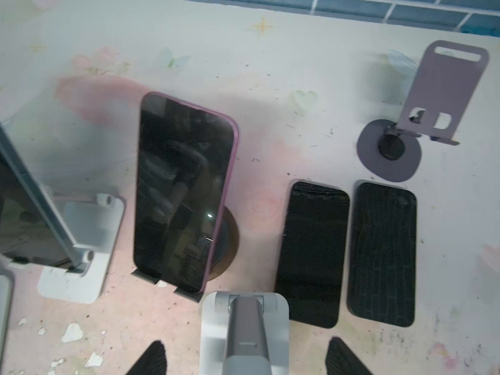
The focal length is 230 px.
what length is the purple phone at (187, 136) around 149 millimetres
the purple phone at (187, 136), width around 74 millimetres
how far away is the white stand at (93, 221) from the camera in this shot around 269 millimetres
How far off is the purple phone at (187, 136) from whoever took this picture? around 166 millimetres
